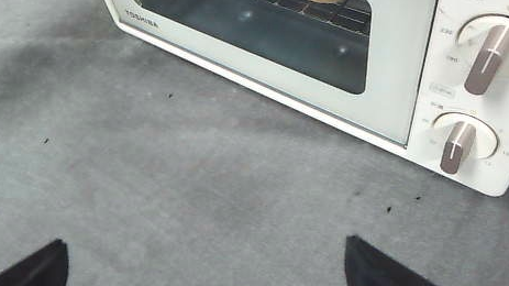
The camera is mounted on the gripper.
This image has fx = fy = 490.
### Say how far the tool tip is from the oven seen at (494, 158).
9.5 inches

